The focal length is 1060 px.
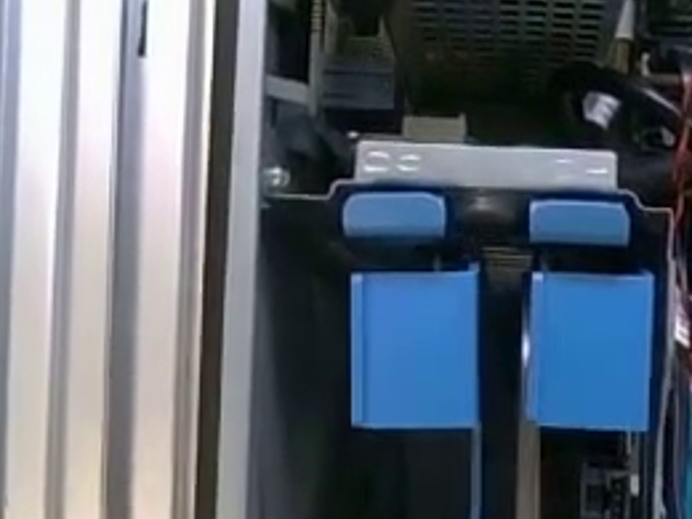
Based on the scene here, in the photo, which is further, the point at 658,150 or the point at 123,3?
the point at 123,3

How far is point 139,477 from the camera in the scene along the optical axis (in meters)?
0.33

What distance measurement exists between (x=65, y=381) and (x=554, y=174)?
0.680 feet

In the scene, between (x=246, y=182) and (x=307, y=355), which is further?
(x=307, y=355)

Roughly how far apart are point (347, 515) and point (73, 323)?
0.392 ft

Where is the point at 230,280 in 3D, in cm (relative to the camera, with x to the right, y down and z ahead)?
(-1.7, 0.4, 17.0)

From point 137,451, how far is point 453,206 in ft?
0.61

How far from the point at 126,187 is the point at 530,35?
142 mm

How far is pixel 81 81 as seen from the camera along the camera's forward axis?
1.158 feet

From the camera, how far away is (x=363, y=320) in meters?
0.18

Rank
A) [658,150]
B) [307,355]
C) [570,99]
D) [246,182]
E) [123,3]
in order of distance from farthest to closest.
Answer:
[123,3] > [570,99] > [658,150] > [307,355] > [246,182]

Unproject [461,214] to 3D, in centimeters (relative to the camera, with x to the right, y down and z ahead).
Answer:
(2.0, -0.8, 18.1)

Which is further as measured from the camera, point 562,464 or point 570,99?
point 570,99

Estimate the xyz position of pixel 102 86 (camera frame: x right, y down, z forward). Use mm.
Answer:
(-73, -52, 352)

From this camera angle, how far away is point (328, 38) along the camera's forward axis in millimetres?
204

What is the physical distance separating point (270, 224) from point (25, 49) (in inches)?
8.05

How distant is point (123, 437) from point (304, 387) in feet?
0.48

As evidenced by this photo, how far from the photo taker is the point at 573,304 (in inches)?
6.79

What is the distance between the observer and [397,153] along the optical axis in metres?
0.18

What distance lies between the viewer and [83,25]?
1.167ft

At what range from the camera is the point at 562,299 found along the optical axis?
0.17 m

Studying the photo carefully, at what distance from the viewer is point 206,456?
168 mm

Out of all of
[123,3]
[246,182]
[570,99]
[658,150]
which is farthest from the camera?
[123,3]
